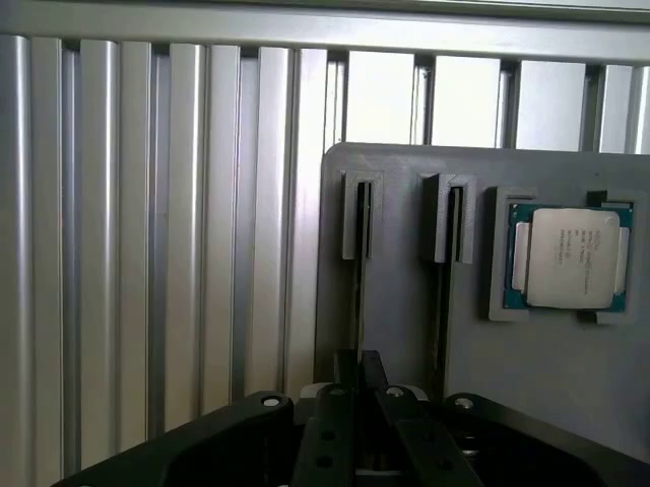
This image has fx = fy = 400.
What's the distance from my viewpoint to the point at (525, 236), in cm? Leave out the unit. 16.4
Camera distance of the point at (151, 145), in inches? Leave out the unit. 7.2
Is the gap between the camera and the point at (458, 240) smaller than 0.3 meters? yes
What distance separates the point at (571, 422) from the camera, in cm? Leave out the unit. 18.2
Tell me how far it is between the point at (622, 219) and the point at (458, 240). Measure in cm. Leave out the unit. 7.4
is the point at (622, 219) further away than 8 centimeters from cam yes
